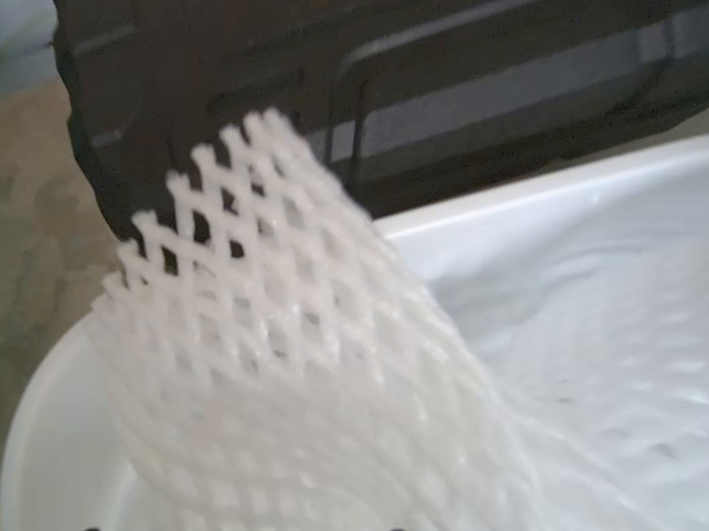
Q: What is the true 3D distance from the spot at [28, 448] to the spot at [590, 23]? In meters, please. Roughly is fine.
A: Approx. 0.19 meters
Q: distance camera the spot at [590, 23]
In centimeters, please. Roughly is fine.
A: Approx. 15 centimeters
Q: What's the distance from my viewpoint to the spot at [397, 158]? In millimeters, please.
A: Approx. 141 millimeters
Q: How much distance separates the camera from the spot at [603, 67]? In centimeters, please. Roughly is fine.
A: Approx. 15 centimeters
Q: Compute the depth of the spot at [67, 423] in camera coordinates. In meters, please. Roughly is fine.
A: Approx. 0.11 meters
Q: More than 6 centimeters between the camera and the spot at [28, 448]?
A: Yep
